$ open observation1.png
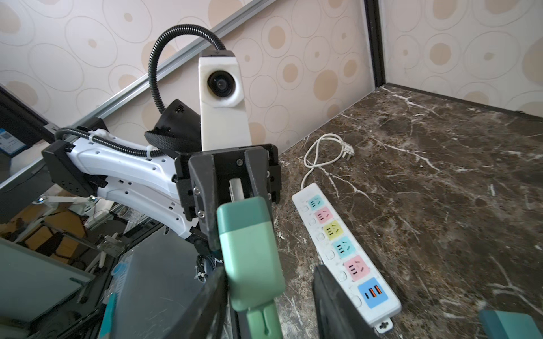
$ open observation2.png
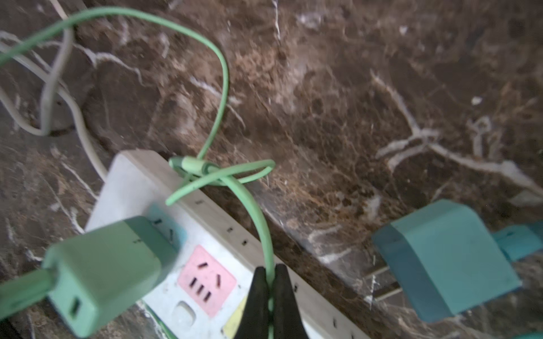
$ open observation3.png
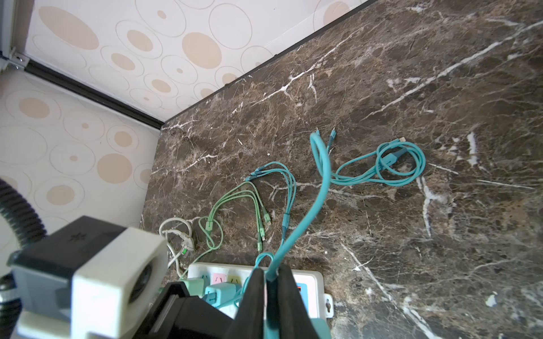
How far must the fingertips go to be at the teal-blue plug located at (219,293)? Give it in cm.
Close to 25.0 centimetres.
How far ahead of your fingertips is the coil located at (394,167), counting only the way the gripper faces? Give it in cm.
It's 18.2 centimetres.
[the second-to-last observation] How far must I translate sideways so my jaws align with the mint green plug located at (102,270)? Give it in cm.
8.2 centimetres left to line up with the mint green plug located at (102,270).
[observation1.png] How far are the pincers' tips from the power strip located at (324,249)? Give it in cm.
33.8 centimetres from the fingertips.
